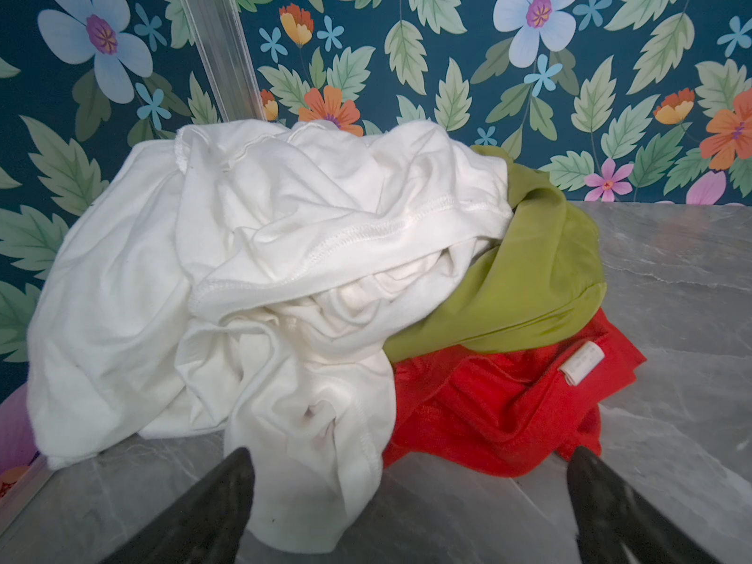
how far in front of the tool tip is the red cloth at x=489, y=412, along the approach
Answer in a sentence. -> The gripper's remaining advance to be level with the red cloth at x=489, y=412 is 57 millimetres.
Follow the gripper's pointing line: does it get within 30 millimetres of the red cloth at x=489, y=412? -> No
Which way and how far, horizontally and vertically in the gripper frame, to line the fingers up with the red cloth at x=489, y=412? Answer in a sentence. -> To line the gripper up with the red cloth at x=489, y=412 in its own frame, it should move 41 millimetres right and 42 millimetres down.
